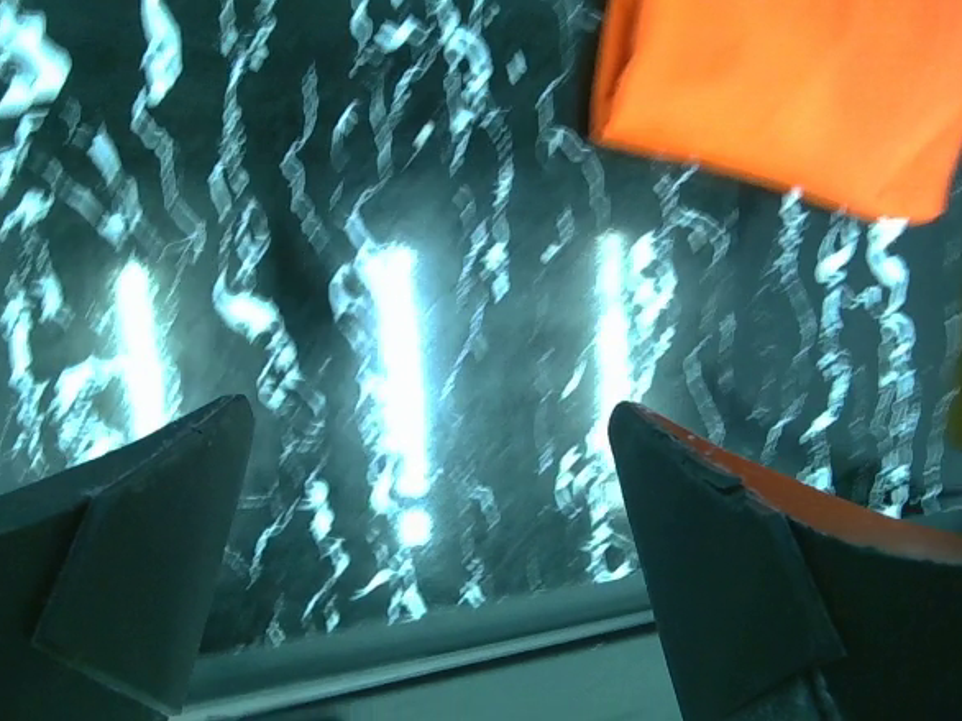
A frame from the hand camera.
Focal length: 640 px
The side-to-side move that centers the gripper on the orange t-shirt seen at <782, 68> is 18.2cm to the right.
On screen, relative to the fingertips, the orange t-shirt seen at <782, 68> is higher.
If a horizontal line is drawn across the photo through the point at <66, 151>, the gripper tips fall below it.
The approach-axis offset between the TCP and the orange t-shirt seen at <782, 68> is 24.5cm.
